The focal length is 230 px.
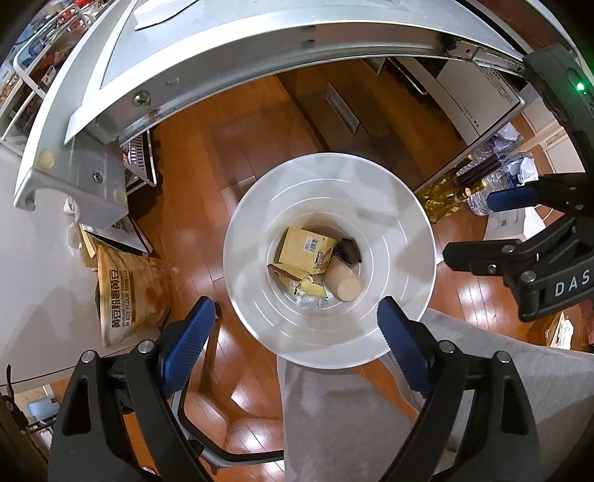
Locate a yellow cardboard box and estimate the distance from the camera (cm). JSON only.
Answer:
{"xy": [303, 248], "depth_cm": 43.2}

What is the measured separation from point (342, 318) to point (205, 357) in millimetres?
608

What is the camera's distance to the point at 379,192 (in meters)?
0.323

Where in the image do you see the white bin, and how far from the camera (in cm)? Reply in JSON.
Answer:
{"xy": [256, 230], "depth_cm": 33.8}

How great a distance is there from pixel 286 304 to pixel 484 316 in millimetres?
975

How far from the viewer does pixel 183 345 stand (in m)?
0.075

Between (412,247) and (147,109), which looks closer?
(147,109)

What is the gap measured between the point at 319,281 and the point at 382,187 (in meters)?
0.218

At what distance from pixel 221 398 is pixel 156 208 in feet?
2.610

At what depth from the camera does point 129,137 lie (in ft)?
0.239

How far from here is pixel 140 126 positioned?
7.2 centimetres

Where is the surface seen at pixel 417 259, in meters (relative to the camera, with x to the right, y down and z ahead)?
(0.181, 0.026, 0.302)

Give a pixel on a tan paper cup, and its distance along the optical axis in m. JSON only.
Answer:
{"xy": [343, 280], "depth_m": 0.420}

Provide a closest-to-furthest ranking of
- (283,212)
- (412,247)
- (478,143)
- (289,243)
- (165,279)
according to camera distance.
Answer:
(478,143) → (412,247) → (283,212) → (289,243) → (165,279)

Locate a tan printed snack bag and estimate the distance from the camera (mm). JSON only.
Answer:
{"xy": [130, 293], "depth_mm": 509}

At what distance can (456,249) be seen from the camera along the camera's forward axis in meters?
0.109

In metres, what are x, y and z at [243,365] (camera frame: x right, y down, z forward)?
(-0.182, 0.440, 0.717)

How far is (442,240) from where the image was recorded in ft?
2.586

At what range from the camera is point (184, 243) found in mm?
775

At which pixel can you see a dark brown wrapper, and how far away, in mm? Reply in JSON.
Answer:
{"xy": [351, 250], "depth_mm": 476}

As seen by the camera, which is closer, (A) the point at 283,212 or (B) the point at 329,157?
(B) the point at 329,157

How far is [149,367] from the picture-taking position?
58 millimetres
